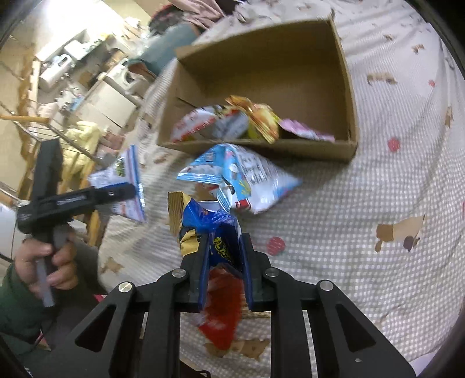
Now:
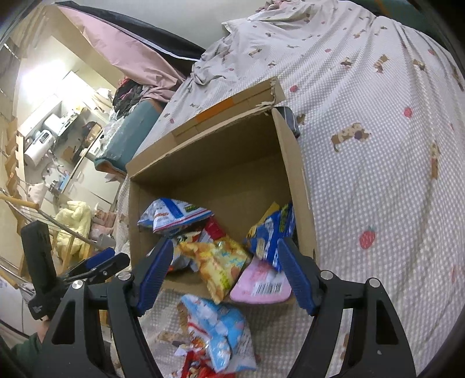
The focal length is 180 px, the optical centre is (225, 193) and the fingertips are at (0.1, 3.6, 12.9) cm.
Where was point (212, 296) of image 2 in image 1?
[265, 136]
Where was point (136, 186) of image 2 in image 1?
[181, 66]
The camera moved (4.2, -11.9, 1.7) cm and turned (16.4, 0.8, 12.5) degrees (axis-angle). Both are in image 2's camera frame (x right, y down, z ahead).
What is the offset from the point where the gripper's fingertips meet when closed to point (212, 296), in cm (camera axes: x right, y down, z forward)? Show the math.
In image 1: (265, 136)
Lens distortion: too large to triangulate
Depth by eye ≈ 16.3 cm
Right of the camera ≈ -1.3 cm
Down from the camera ≈ 10.6 cm
Offset = (right, down, depth) − fingertips = (-1.3, 10.6, 16.3) − (0.1, 3.6, 12.9) = (-1.4, 7.0, 3.4) cm
Is that point where the fingertips would close? no
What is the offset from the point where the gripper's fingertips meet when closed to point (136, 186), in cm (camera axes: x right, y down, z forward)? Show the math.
In image 1: (181, 66)
Lens distortion: too large to triangulate
Depth by eye ≈ 31.3 cm
Right of the camera ≈ -16.9 cm
Down from the camera ≈ -1.3 cm
Offset = (right, down, depth) − fingertips = (-16.9, -1.3, 31.3) − (0.1, 3.6, 12.9) = (-17.0, -4.9, 18.4) cm
Is that point where the fingertips would close? no
